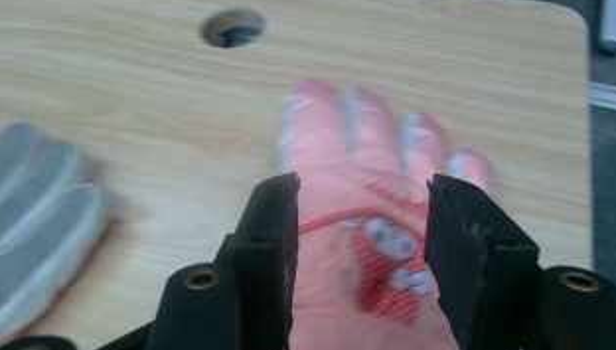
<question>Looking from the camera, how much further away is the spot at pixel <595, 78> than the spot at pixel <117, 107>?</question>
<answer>It's 83.6 centimeters farther away.</answer>
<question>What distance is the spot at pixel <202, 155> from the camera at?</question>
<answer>Looks like 26.0 centimeters.</answer>
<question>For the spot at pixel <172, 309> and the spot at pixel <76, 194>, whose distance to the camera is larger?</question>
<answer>I think the spot at pixel <76, 194>.</answer>
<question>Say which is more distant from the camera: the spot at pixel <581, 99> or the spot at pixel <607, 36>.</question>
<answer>The spot at pixel <607, 36> is the more distant one.</answer>
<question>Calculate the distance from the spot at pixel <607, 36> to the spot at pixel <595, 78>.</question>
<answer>Just about 13.6 centimeters.</answer>
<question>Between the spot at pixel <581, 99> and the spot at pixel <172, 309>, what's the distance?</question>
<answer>28.5 centimeters or so.</answer>
